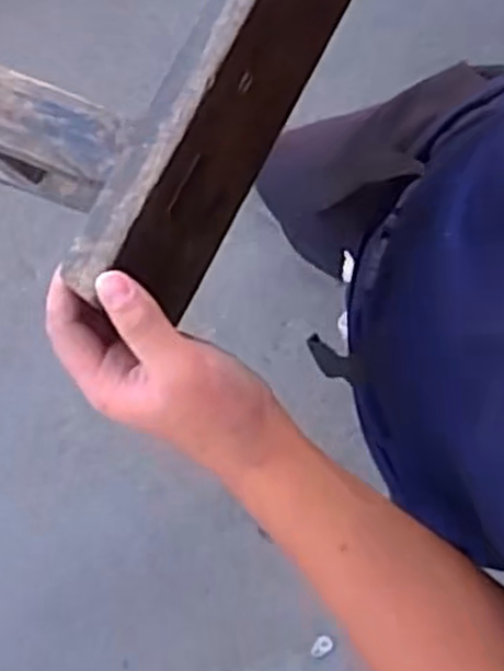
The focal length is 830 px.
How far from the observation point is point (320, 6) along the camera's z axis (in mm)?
540

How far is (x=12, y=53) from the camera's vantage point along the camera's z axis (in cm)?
162.9

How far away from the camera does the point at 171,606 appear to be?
1.50 metres

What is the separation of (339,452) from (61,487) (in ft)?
1.64

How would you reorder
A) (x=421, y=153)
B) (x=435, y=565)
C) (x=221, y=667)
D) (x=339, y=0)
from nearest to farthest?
(x=435, y=565) → (x=339, y=0) → (x=421, y=153) → (x=221, y=667)

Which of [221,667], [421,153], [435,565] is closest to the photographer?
[435,565]

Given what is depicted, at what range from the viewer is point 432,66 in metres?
1.61

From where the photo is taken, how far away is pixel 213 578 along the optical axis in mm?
1503

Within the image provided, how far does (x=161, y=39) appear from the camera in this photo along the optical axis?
1.67m

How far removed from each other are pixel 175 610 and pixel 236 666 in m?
0.14

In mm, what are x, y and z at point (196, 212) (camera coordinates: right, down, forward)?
(-34, -74, 494)

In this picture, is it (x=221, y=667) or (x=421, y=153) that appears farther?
(x=221, y=667)

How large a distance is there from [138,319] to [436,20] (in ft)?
4.53

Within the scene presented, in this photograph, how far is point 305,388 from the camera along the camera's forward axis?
156.1 cm

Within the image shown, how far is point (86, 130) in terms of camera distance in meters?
0.42

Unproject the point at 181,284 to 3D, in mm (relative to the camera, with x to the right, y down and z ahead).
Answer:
(-44, -33, 512)

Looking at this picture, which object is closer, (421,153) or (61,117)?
(61,117)

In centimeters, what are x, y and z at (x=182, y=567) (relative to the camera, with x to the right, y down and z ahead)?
(-12.4, 40.2, 149.6)

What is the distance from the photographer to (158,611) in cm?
149.5

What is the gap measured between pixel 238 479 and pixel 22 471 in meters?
1.17

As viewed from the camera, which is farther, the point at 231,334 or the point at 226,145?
the point at 231,334

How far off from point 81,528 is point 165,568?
165mm

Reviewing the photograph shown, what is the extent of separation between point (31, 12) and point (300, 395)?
3.121 feet
